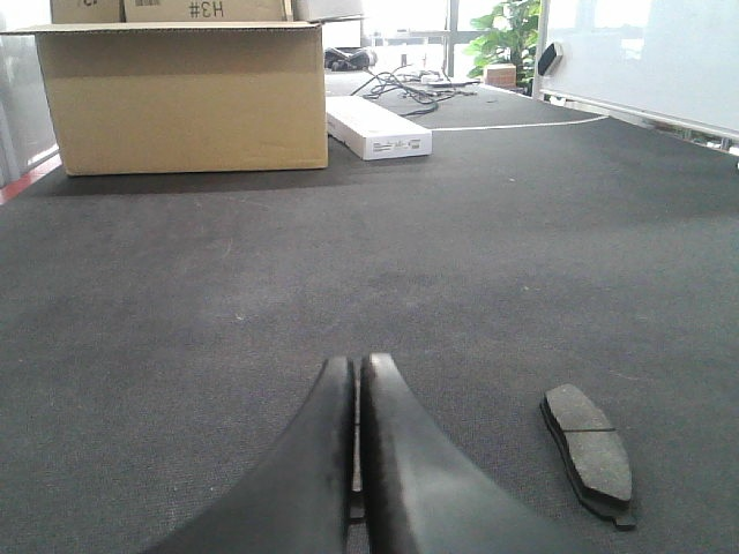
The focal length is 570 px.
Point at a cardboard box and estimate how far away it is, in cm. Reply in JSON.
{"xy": [186, 97], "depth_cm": 97.4}
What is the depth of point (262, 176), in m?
1.007
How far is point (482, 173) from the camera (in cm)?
100.3
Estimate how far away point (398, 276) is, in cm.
60.2
